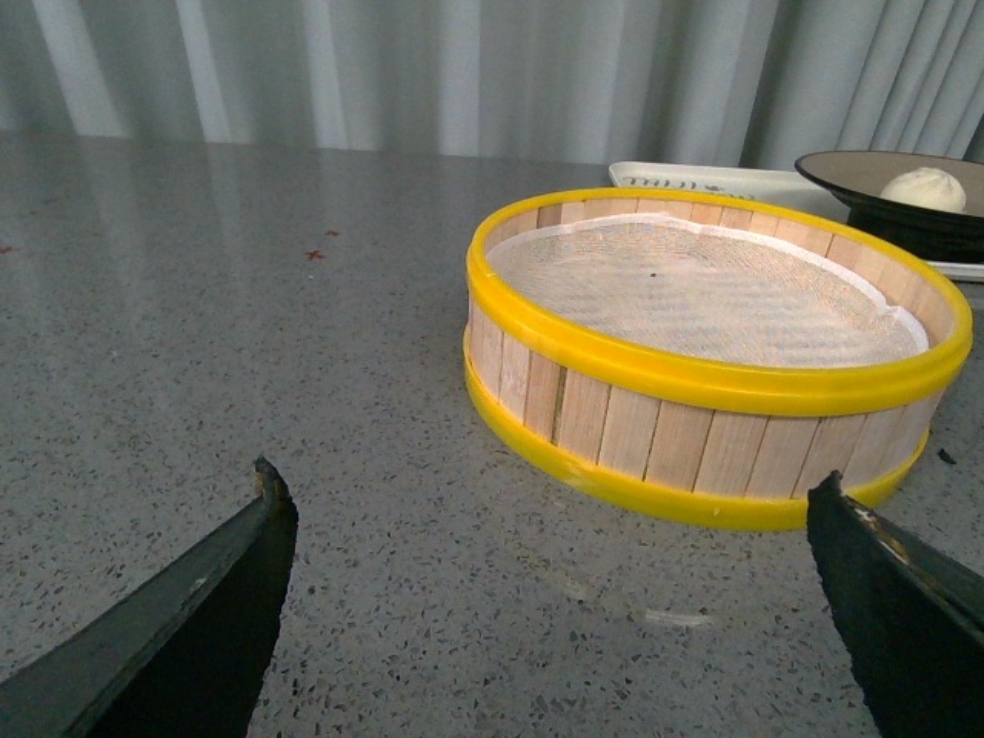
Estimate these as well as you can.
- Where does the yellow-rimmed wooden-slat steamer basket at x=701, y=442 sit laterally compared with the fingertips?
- Right 2.4 inches
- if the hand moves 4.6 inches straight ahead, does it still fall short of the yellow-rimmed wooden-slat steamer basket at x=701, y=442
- No
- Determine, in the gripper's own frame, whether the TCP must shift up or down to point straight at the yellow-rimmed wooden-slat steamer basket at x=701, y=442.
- Down
